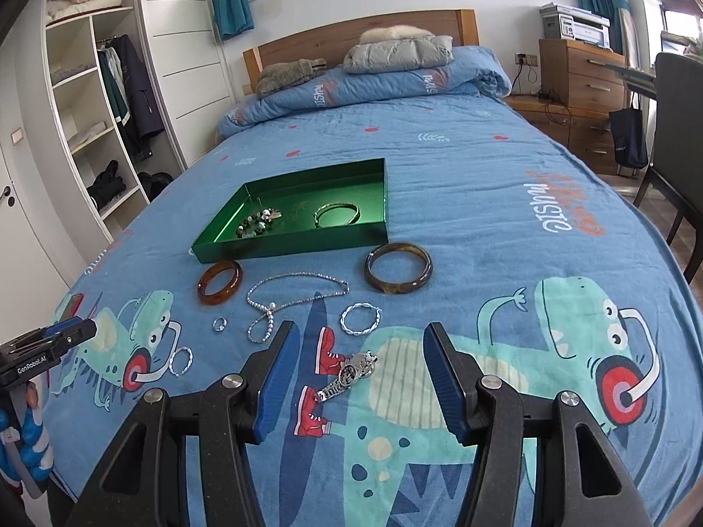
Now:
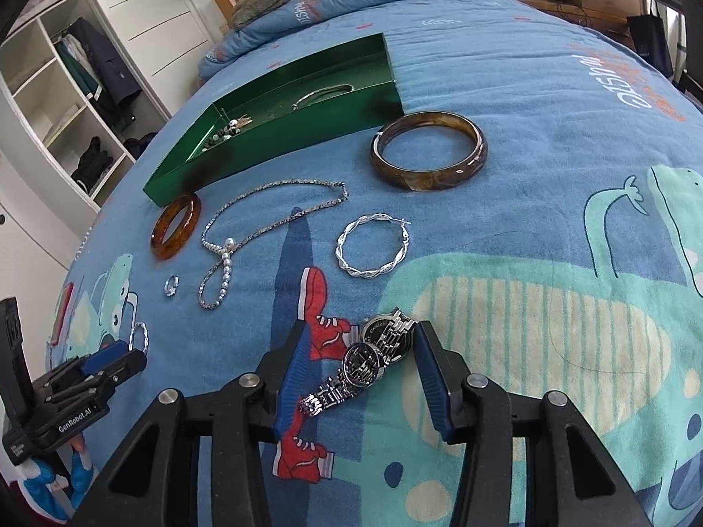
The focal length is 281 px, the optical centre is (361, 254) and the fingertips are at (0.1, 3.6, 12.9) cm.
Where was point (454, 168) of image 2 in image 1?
[410, 282]
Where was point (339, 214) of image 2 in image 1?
[343, 300]
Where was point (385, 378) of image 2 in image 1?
[359, 382]
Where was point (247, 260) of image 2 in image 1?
[284, 318]
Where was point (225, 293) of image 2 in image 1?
[270, 335]
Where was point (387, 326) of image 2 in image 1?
[363, 358]
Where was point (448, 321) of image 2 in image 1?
[395, 358]
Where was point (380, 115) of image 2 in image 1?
[373, 237]
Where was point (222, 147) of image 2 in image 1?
[263, 237]
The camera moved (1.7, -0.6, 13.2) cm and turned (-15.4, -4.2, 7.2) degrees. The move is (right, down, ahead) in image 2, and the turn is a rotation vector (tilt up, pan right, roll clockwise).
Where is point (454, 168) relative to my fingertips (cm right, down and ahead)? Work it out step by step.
In image 1: (410, 282)
Lens distortion: too large to triangulate
Depth ≈ 14.5 cm
Right of the camera ≈ 5.2 cm
Down from the camera ≈ -4.8 cm
From the fingertips = (right, down, depth) - fingertips = (5.2, -4.8, 14.5) - (0.1, 3.6, 12.9) = (5.1, -8.4, 1.6) cm
If I closed now, would that point be between the fingertips? no
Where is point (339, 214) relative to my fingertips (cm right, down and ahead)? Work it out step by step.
In image 1: (343, 300)
Lens distortion: small
Without the rotation = (343, 300) rotated by (15.4, 4.2, -7.2) degrees = (365, 225)
Parallax in x = 365 - 339 = 26 px
Pixels from centre = 365 - 361 = 4 px
Depth = (focal length * move right - pixels from centre * move ahead) / parallax = (281 * 1.7 - 4 * 13.2) / 26 = (477.7 - 52.8) / 26 = 424.9 / 26 = 16.3 cm
Right of the camera = (x - centre x) * depth / focal length = (339 - 361) * 16.3 / 281 = -1.3 cm
Down from the camera = (y - centre y) * depth / focal length = (214 - 254) * 16.3 / 281 = -2.3 cm
From the fingertips = (right, down, depth) - fingertips = (-1.3, -2.3, 16.3) - (0.1, 3.6, 12.9) = (-1.4, -5.9, 3.4) cm
If I closed now, would that point be between the fingertips? no
